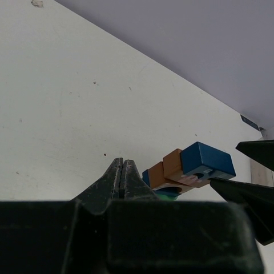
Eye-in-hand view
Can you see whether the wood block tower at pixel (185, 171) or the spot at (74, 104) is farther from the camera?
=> spot at (74, 104)
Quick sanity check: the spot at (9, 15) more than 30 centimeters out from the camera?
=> yes
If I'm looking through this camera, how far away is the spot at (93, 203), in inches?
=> 3.0
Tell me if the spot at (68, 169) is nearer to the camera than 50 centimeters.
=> yes
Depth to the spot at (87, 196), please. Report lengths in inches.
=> 3.3
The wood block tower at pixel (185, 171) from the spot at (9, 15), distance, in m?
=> 0.428
